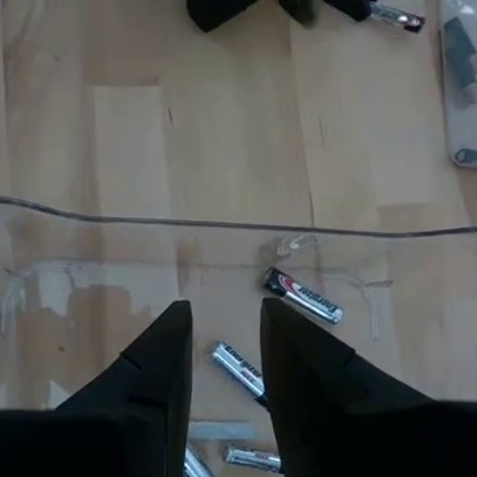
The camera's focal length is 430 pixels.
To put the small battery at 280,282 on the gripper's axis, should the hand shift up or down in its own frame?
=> down
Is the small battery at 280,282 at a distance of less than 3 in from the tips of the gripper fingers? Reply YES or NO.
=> NO
